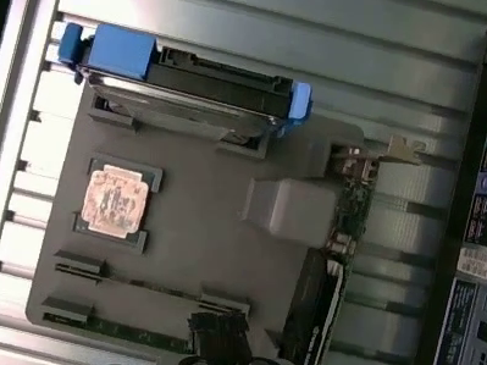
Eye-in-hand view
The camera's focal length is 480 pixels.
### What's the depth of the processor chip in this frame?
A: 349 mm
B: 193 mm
A

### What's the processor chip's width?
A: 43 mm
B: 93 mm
A

